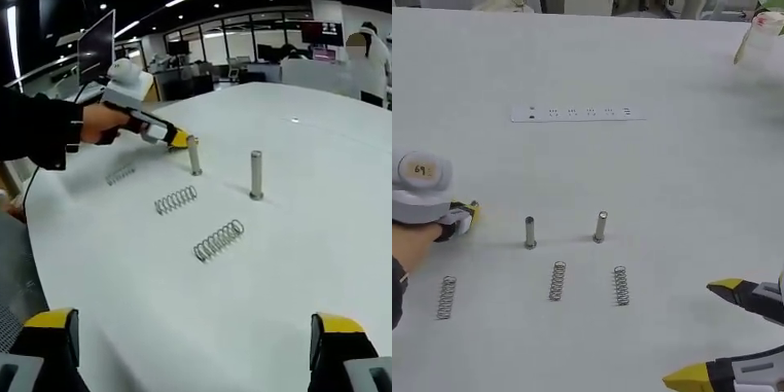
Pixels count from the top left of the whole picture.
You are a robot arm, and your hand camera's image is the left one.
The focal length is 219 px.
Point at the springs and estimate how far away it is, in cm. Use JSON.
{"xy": [175, 200], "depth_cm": 27.5}
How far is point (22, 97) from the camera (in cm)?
20.9
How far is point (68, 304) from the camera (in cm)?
18.2
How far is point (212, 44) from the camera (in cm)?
415.6
